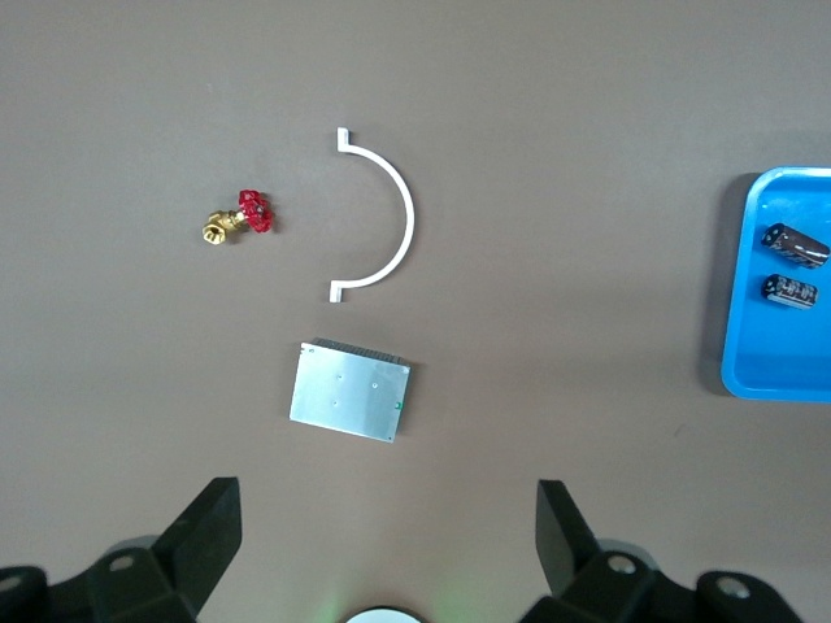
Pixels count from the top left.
Robot, how far forward along the approach axis is the grey metal box @ (351, 388) from your fingertips?
426 millimetres from the fingertips.

Test item: indicate whether the grey metal box @ (351, 388) is located left or right of the gripper.
Should be left.

